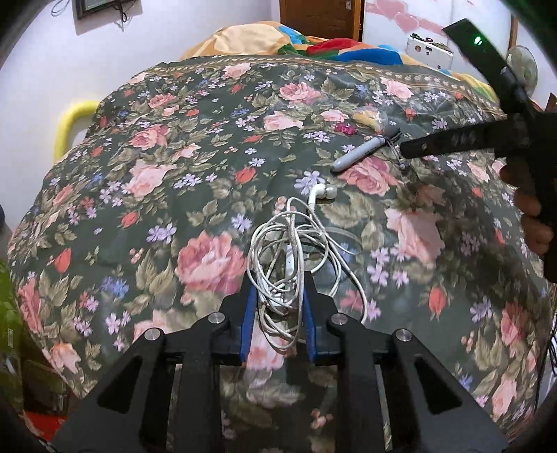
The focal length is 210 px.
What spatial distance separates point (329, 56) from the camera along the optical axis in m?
0.326

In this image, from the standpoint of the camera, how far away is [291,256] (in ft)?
0.385

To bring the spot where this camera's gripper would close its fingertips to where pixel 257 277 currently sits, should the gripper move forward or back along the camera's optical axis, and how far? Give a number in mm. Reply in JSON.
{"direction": "back", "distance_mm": 21}

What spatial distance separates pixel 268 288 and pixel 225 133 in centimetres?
19.1

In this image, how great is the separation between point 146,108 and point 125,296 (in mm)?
346

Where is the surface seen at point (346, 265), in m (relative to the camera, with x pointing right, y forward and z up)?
(0.042, 0.125, -0.025)

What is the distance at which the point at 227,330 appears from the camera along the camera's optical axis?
0.069m

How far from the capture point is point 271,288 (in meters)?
0.109

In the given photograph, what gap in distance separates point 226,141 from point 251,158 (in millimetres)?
49

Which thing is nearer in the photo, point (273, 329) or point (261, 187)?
point (273, 329)

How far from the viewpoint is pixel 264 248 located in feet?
0.390

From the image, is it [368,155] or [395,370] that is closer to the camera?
[395,370]

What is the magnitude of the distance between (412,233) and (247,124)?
8.24 inches

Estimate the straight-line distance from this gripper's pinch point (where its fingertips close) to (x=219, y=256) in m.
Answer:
0.041

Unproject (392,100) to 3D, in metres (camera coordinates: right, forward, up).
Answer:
(0.160, 0.232, 0.174)

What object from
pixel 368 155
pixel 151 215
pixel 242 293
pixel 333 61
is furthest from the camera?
pixel 333 61

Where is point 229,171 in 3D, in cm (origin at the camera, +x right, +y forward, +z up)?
(-4.4, 18.5, 4.7)

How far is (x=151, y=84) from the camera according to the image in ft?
1.037

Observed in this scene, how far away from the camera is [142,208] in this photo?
6.59 inches

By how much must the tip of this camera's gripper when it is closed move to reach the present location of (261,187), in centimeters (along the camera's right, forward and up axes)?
(-1.4, 3.9, 6.5)

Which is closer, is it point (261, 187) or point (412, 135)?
point (261, 187)

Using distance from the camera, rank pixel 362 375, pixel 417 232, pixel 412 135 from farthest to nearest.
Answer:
pixel 412 135, pixel 417 232, pixel 362 375

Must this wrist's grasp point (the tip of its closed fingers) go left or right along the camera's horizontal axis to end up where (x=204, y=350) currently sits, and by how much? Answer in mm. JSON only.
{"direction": "left", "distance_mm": 23}

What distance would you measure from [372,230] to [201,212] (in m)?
0.128

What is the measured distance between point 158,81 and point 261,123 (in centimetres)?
31.0

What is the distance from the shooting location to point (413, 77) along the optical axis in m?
0.238

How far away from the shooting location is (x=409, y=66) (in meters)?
0.242
